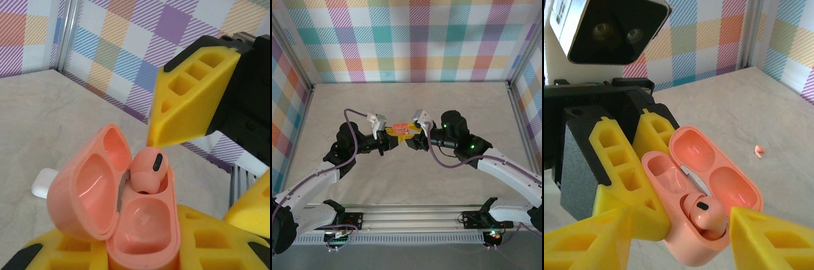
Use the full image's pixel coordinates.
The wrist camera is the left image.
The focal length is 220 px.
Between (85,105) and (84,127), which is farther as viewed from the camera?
(85,105)

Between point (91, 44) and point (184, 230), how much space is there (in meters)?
0.820

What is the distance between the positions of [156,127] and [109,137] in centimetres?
2.1

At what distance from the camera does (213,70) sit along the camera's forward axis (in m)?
0.107

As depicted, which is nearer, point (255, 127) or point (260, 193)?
point (260, 193)

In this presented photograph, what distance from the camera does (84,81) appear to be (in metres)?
0.859

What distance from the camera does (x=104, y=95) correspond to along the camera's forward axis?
0.845 m

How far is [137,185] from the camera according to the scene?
84 millimetres

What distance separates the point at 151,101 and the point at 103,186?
0.723 metres

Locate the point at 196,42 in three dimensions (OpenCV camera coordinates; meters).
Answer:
(0.034, -0.051, 0.120)

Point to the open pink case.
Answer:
[86, 197]

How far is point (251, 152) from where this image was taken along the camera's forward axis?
0.486 ft

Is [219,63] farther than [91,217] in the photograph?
Yes

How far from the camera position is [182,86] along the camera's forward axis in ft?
0.363

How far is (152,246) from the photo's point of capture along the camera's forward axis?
65 mm

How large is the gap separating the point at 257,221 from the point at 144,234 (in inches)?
1.61

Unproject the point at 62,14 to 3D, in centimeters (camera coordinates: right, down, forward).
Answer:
(-24.3, -40.5, 74.8)

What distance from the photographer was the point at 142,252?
6.4 centimetres
